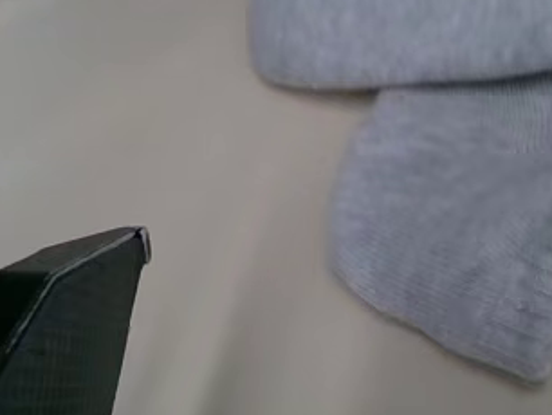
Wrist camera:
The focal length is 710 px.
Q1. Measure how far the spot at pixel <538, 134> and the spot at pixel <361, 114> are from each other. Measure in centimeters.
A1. Looks like 4.9 centimeters.

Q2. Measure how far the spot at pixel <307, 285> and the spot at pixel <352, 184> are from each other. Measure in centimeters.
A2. Looks like 2.8 centimeters.

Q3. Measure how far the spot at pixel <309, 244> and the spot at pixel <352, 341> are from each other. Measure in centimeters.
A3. Looks like 2.9 centimeters.

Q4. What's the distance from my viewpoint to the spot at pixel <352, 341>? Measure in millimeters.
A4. Roughly 148 millimeters from the viewpoint.

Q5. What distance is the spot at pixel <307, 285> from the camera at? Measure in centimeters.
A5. Estimated at 16.1 centimeters.

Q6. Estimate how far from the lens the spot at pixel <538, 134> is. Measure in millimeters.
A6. Roughly 155 millimeters.

